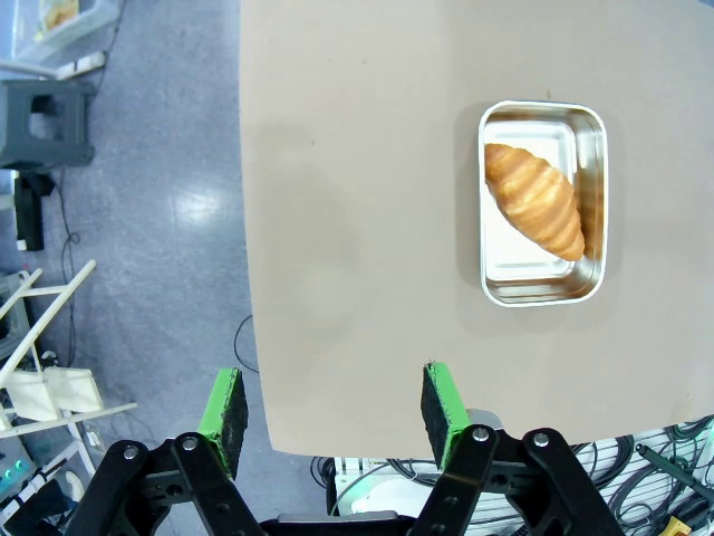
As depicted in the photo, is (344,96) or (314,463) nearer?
(344,96)

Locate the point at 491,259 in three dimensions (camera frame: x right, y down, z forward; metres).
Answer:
(0.147, -0.017, 0.398)

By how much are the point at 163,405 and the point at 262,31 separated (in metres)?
1.66

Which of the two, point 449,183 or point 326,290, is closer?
point 449,183

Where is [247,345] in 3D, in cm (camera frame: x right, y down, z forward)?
(-37.9, 26.0, 147.1)

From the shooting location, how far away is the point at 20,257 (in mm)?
1481

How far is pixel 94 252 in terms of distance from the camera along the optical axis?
144.1 cm

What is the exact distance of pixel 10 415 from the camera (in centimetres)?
165.9

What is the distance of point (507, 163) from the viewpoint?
341 millimetres

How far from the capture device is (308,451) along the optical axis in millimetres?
482

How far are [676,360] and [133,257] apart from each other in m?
1.65

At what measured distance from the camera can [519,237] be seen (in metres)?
0.39

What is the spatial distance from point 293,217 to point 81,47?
1.61 m

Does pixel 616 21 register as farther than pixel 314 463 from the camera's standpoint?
No

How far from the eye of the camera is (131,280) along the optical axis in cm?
145.6

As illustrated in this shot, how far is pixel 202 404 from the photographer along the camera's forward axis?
1.57 meters

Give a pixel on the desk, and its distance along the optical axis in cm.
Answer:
[347, 201], 39.9 cm

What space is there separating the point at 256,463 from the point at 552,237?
63.31 inches
